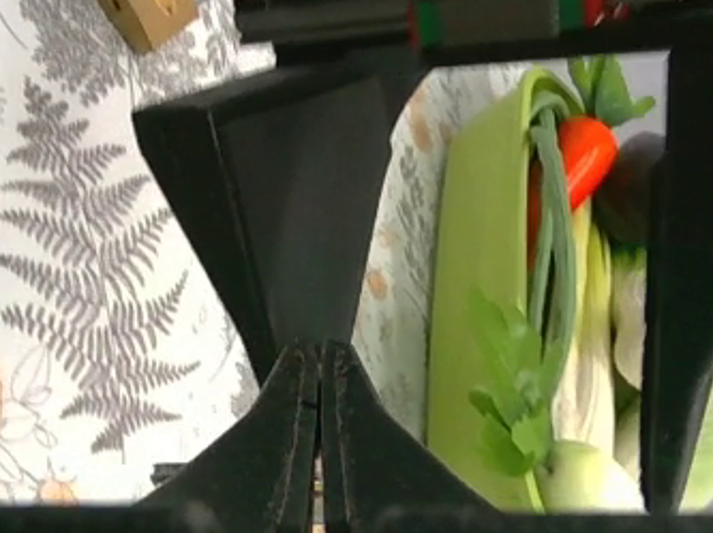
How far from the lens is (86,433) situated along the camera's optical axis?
12.99 inches

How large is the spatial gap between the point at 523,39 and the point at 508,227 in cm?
39.1

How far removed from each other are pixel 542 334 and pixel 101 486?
0.26 metres

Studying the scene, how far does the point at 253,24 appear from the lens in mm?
158

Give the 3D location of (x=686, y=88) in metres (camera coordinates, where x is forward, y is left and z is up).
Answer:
(0.120, -0.047, 0.025)

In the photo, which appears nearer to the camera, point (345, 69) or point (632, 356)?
point (345, 69)

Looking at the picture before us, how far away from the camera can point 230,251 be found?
0.558 ft

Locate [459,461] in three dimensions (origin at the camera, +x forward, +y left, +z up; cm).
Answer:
(48.2, -5.8, -11.0)

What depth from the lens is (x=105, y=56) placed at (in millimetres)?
384

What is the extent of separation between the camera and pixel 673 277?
5.12 inches

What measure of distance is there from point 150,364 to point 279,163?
0.696 ft

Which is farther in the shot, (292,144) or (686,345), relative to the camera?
(292,144)

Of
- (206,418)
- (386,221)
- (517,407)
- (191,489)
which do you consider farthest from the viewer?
(386,221)

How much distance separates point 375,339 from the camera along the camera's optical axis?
50.2 cm

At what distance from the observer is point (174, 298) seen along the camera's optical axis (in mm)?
382

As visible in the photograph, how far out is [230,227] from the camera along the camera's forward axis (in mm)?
168

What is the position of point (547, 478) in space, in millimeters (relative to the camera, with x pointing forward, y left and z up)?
(452, -101, -113)

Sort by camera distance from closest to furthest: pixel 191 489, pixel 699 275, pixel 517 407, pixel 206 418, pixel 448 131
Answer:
1. pixel 191 489
2. pixel 699 275
3. pixel 206 418
4. pixel 517 407
5. pixel 448 131

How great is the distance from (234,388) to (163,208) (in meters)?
0.09

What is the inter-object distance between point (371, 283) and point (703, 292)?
38.5 centimetres

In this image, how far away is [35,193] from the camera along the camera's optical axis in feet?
1.10

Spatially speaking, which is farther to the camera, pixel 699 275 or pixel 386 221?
pixel 386 221

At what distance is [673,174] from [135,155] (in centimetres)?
30.1
